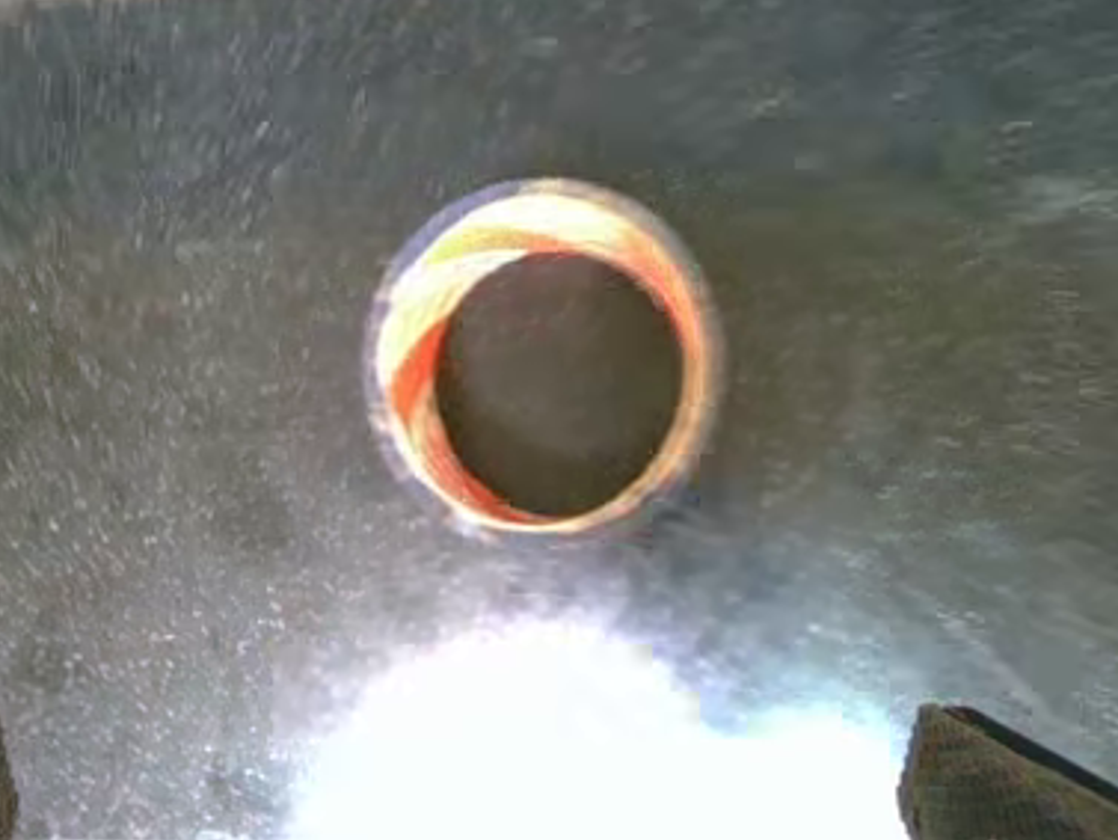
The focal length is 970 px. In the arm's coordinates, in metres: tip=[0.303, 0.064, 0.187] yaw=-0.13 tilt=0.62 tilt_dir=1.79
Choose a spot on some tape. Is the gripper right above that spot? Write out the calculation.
Tape: pixel (401, 393)
Spot straight below the gripper: (613, 592)
Gap right in the image ≈ -0.054 m
Gap up in the image ≈ 0.052 m
Image right, in the arm's axes = (cos(yaw), sin(yaw)) = (cos(-0.13), sin(-0.13)) = (0.992, -0.130)
Image up, in the arm's axes = (-sin(yaw), cos(yaw)) = (0.130, 0.992)
Move = gap right · image right + gap up · image up = -0.054 · (0.992, -0.130) + 0.052 · (0.130, 0.992) = (-0.047, 0.059) m
Target = tip + move = (0.303, 0.064) + (-0.047, 0.059) = (0.256, 0.123) m
Distance to move = √((-0.047)² + 0.059²) = 0.075 m
Lined up (within 0.02 m)? 0.075 ≥ 0.02, so no
